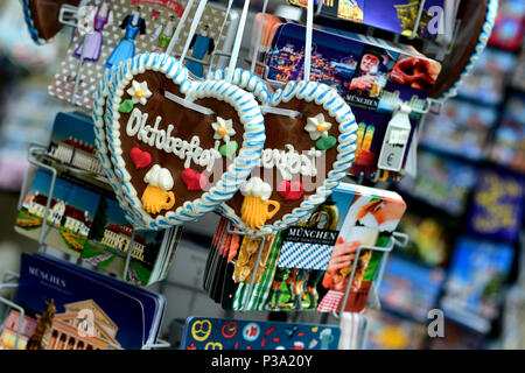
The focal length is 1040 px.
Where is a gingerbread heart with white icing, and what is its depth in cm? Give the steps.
Location: (179, 138)
Endpoints: (132, 58), (216, 205)
Apparent span = √((216 − 132)² + (205 − 58)²) = 169 px
Actual span ≈ 15.0 cm
Distance from the camera = focal length × actual span ÷ apparent span = 1040 × 15.0 ÷ 169 = 92.3 cm
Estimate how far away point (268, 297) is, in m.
1.05
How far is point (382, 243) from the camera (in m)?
1.11
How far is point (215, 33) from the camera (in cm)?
103.1
